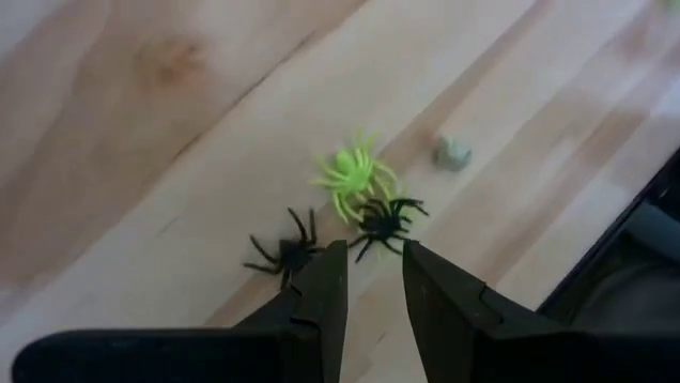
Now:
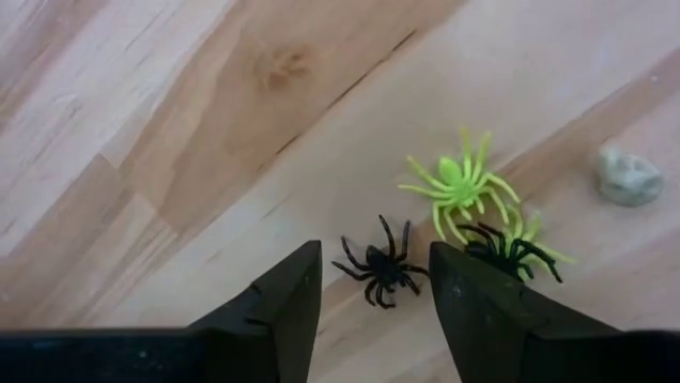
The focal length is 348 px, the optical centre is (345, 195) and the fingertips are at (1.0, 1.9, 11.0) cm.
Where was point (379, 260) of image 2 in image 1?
[290, 250]
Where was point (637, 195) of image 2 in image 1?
[462, 163]
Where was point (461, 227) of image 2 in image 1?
[356, 207]
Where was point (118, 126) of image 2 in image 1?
out of view
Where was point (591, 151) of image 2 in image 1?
[432, 134]
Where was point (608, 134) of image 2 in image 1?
[440, 121]
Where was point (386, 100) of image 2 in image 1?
[289, 99]
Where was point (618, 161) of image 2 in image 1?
[453, 142]
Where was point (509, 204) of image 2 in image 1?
[385, 181]
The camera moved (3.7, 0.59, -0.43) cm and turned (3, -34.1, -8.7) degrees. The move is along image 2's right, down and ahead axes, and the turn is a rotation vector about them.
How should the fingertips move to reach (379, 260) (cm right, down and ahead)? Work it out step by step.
In image 1: (290, 250)
Lens distortion: small
Without the rotation = (290, 250) rotated by (-3, 34.1, 8.7) degrees = (497, 282)
Parallax in x = 497 - 379 = 118 px
Pixels from centre = 497 - 345 = 152 px
Depth = (focal length * move right - pixels from centre * move ahead) / parallax = (348 * 3.7 - 152 * (-0.43)) / 118 = (1287.6 - (-65.36)) / 118 = 1352.96 / 118 = 11.5 cm
Right of the camera = (x - centre x) * depth / focal length = (379 - 345) * 11.5 / 348 = 1.1 cm
Down from the camera = (y - centre y) * depth / focal length = (260 - 195) * 11.5 / 348 = 2.1 cm
From the fingertips = (right, down, depth) - fingertips = (1.1, 2.1, 11.5) - (1.0, 1.9, 11.0) = (0.1, 0.2, 0.5) cm
Would closing now pinch that exact spot? yes
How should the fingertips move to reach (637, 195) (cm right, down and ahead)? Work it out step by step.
In image 1: (462, 163)
Lens distortion: small
Without the rotation = (462, 163) rotated by (-3, 34.1, 8.7) degrees = (805, 219)
Parallax in x = 805 - 637 = 168 px
Pixels from centre = 805 - 345 = 460 px
Depth = (focal length * move right - pixels from centre * move ahead) / parallax = (348 * 3.7 - 460 * (-0.43)) / 168 = (1287.6 - (-197.8)) / 168 = 1485.4 / 168 = 8.8 cm
Right of the camera ≈ 7.5 cm
Down from the camera ≈ 0.0 cm
From the fingertips = (right, down, depth) - fingertips = (7.5, 0.0, 8.8) - (1.0, 1.9, 11.0) = (6.5, -1.9, -2.2) cm
Would closing now pinch that exact spot? no
